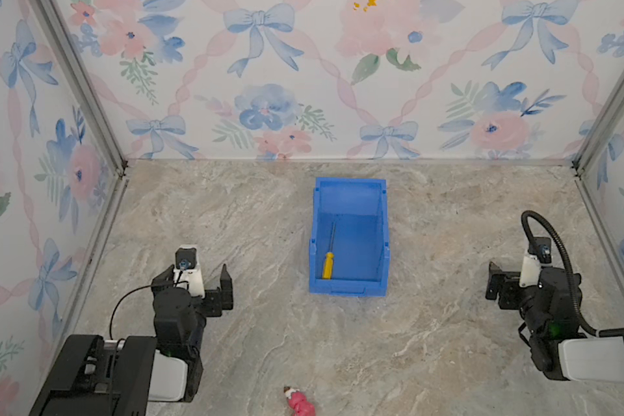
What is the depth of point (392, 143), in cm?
122.6
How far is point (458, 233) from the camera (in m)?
1.10
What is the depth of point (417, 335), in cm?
93.9
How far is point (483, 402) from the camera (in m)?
0.86
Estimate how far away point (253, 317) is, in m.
0.96
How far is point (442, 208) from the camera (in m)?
1.13
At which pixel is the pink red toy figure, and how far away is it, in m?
(302, 411), 0.819 m
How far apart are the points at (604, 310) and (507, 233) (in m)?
0.24
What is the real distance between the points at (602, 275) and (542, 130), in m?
0.38
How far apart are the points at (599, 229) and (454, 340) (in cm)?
48.4
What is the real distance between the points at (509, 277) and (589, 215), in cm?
41.5
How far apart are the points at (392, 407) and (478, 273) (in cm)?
34.4
